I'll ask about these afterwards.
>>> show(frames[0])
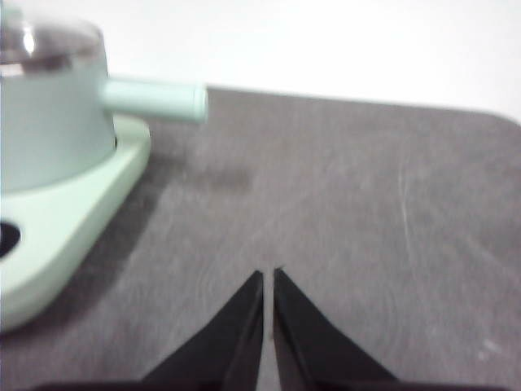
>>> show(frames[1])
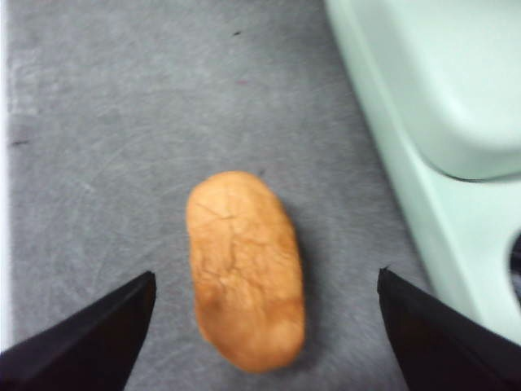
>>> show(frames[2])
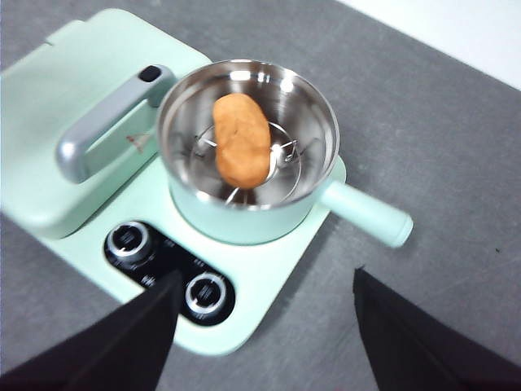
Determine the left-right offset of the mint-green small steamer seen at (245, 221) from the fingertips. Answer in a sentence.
Lining my fingers up with the mint-green small steamer seen at (245, 221) takes a sideways move of 0.018 metres left.

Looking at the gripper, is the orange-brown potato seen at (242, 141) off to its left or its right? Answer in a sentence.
In the photo, the orange-brown potato seen at (242, 141) is found to the left of the gripper.

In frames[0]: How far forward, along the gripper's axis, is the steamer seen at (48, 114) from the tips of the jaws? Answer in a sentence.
Projected onto the approach axis, the distance from the fingertips to the steamer seen at (48, 114) comes to 0.151 metres.

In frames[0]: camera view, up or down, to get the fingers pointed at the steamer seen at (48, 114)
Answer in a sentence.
In image space, the end effector points at the steamer seen at (48, 114) after moving up.

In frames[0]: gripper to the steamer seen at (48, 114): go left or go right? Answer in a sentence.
The side of the gripper that the steamer seen at (48, 114) is on is the left.

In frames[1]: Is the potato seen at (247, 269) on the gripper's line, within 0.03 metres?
Yes

